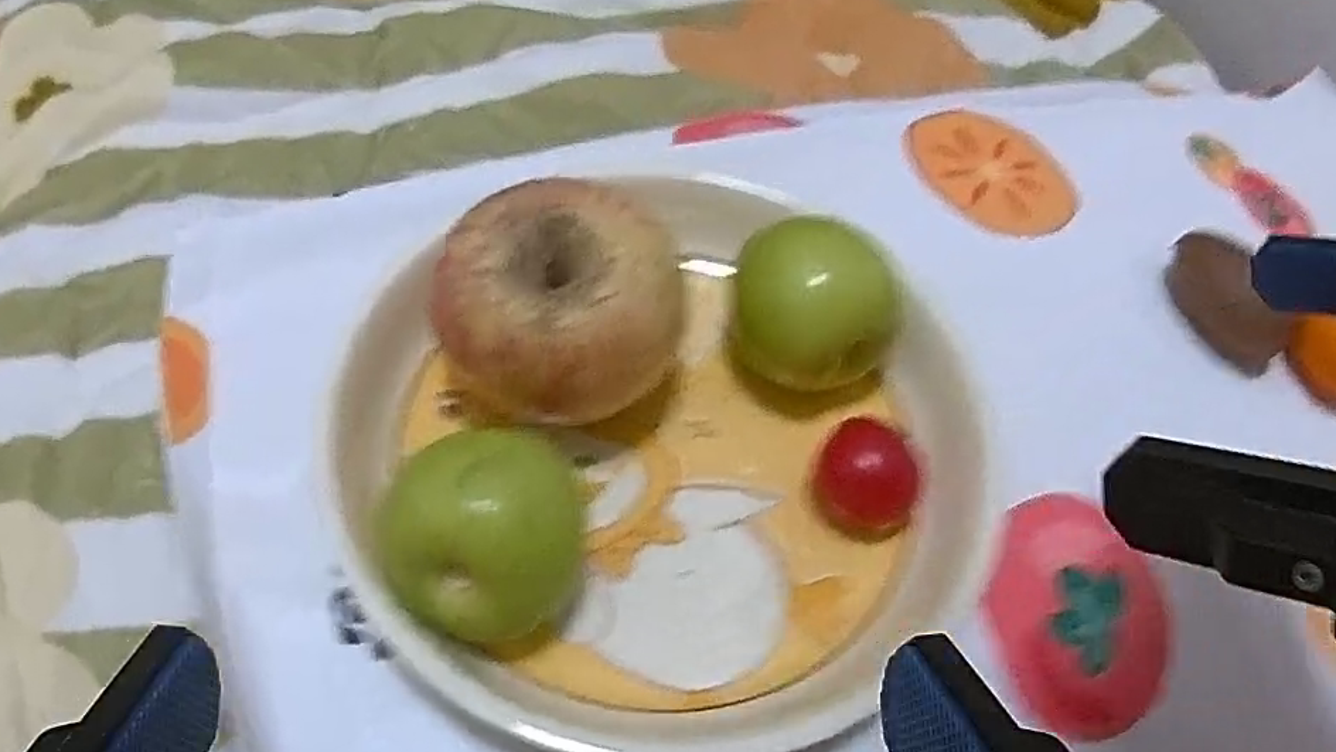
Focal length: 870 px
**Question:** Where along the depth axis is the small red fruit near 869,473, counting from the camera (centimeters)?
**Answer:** 22.9 cm

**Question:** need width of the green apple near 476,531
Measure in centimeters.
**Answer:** 5.1 cm

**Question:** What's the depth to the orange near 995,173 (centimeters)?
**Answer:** 34.3 cm

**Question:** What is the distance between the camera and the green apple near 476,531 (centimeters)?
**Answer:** 19.9 cm

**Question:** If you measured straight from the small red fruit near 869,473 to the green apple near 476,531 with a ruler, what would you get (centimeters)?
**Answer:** 10.9 cm

